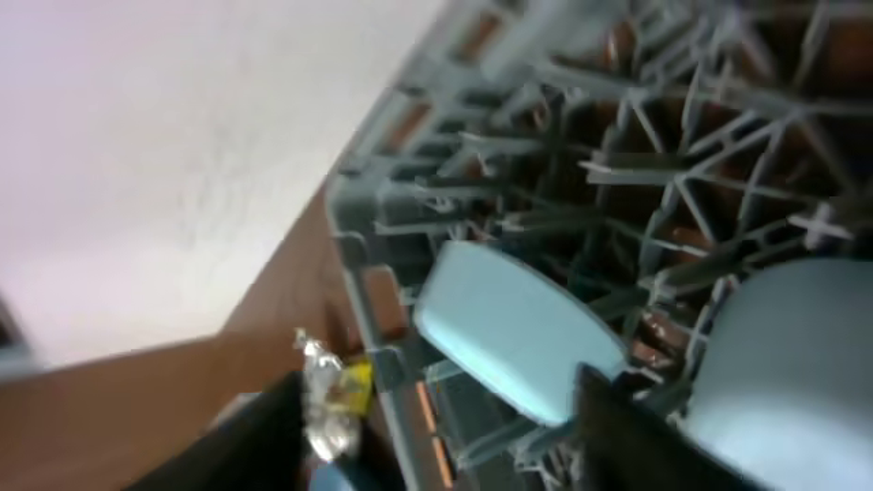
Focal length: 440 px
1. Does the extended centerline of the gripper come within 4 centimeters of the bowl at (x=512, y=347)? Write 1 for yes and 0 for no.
0
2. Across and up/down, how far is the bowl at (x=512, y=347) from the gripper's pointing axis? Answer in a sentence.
To center the bowl at (x=512, y=347) on the tool axis, the gripper moves 3.7 centimeters to the right and 5.8 centimeters down.
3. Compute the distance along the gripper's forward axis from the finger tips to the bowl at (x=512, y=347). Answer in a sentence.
Along the tool axis, the bowl at (x=512, y=347) sits beyond the tool tip by 9.6 centimeters.
